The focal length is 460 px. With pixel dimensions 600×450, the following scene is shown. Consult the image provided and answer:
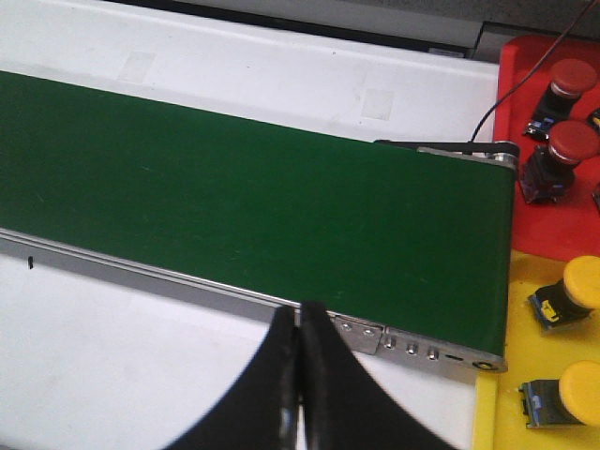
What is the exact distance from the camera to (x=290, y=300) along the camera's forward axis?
320 millimetres

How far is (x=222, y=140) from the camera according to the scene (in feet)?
1.28

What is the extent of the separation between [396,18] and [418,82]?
2.95 inches

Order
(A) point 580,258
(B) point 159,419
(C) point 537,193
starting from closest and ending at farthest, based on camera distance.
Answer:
1. (A) point 580,258
2. (B) point 159,419
3. (C) point 537,193

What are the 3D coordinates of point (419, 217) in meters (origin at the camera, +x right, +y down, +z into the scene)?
(0.092, 0.002, 0.347)

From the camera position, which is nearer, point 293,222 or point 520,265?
point 293,222

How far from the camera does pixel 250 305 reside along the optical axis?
1.127ft

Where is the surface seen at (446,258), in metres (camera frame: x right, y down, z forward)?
(0.107, 0.031, 0.330)

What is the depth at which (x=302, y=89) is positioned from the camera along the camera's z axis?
0.51 meters

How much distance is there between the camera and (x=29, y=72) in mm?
541

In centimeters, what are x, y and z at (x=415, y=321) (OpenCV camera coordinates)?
(7.9, 7.1, 30.9)

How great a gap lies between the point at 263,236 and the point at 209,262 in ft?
0.14

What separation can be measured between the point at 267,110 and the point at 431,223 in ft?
0.77

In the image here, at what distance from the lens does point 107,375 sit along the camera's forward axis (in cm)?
36.7

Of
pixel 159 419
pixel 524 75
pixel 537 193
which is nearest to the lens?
pixel 159 419

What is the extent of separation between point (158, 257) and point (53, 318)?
0.427 feet

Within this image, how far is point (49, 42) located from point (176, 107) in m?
0.28

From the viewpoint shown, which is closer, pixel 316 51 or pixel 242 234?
pixel 242 234

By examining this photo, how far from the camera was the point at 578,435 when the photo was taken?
33.0cm

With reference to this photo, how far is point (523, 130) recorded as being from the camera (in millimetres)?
465

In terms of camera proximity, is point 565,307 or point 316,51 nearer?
point 565,307

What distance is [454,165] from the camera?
36.7cm

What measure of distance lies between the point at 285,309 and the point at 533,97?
0.47 m
